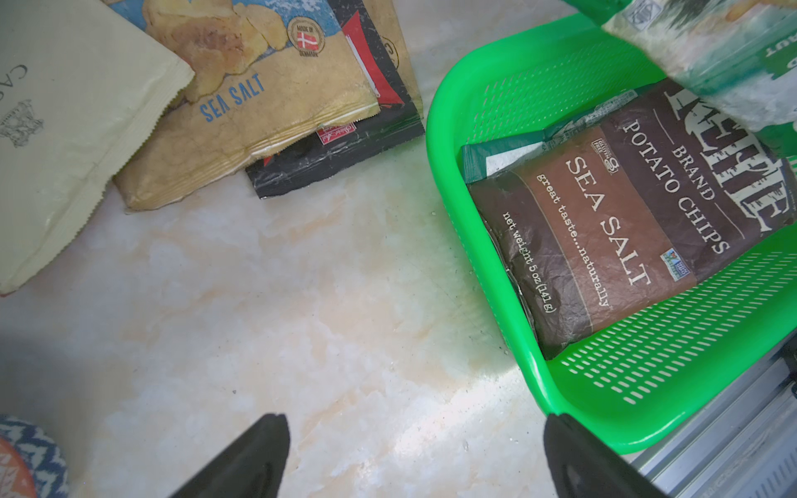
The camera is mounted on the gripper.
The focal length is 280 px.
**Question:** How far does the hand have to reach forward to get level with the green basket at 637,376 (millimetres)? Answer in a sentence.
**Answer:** To be level with the green basket at 637,376, the gripper must still advance 91 millimetres.

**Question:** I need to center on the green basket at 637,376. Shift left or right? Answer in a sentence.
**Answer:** Relative to my fingers, the green basket at 637,376 is on my right.

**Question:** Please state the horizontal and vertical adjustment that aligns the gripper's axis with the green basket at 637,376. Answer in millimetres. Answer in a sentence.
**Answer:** It's 175 millimetres right and 79 millimetres down in the gripper's frame.

